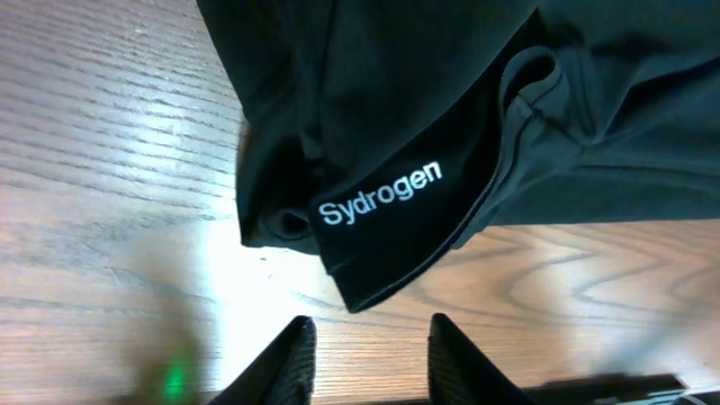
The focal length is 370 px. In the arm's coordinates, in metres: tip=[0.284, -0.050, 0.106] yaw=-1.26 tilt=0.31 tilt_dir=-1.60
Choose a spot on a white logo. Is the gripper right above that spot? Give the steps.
White logo: pixel (335, 213)
Going straight down, the gripper lands at: (321, 224)
Gap right in the picture ≈ 0.006 m
Gap up in the picture ≈ 0.003 m
Picture right, in the arm's axes = (cos(yaw), sin(yaw)) = (cos(-1.26), sin(-1.26)) = (0.306, -0.952)
Picture up, in the arm's axes = (-sin(yaw), cos(yaw)) = (0.952, 0.306)
Move = gap right × picture right + gap up × picture up = 0.006 × (0.306, -0.952) + 0.003 × (0.952, 0.306) = (0.005, -0.005) m
New position = tip + move = (0.284, -0.050) + (0.005, -0.005) = (0.289, -0.055) m
Distance to move = √(0.005² + (-0.005)²) = 0.007 m
Lined up (within 0.02 m)? 0.007 < 0.02, so yes
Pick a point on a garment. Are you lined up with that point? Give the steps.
Garment: pixel (453, 117)
Going straight down, the gripper lands at: (321, 224)
Gap right in the picture ≈ 0.060 m
Gap up in the picture ≈ 0.030 m
Picture right, in the arm's axes = (cos(yaw), sin(yaw)) = (cos(-1.26), sin(-1.26)) = (0.306, -0.952)
Picture up, in the arm's axes = (-sin(yaw), cos(yaw)) = (0.952, 0.306)
Move = gap right × picture right + gap up × picture up = 0.060 × (0.306, -0.952) + 0.030 × (0.952, 0.306) = (0.047, -0.048) m
New position = tip + move = (0.284, -0.050) + (0.047, -0.048) = (0.331, -0.098) m
Distance to move = √(0.047² + (-0.048)²) = 0.067 m
Lined up (within 0.02 m)? 0.067 ≥ 0.02, so no
